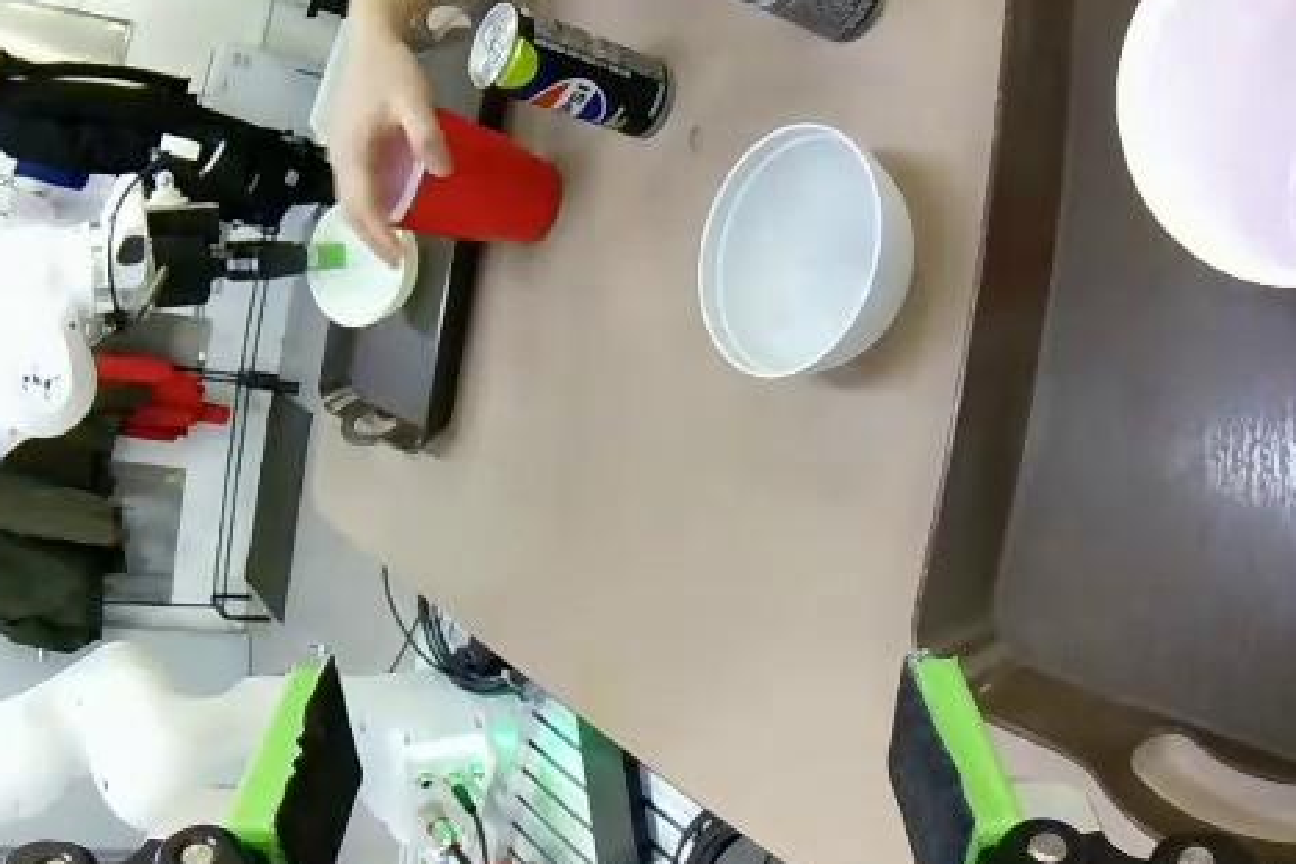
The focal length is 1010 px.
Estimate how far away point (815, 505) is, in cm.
45.5
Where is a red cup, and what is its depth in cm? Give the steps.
Pixel: (499, 195)
Opposite edges: (455, 237), (497, 135)
Size in the image = √((497 - 455)² + (237 - 135)²) = 110 px
Physical size ≈ 7.3 cm
Distance from the camera = focal length · physical size / size in the image = 1010 · 7.3 / 110 = 67.0 cm
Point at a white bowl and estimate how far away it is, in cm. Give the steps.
Pixel: (807, 247)
Opposite edges: (805, 126), (805, 372)
Size in the image = 372 - 126 = 246 px
Physical size ≈ 11.1 cm
Distance from the camera = focal length · physical size / size in the image = 1010 · 11.1 / 246 = 45.6 cm
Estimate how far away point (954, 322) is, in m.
0.402
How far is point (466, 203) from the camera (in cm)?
62.8
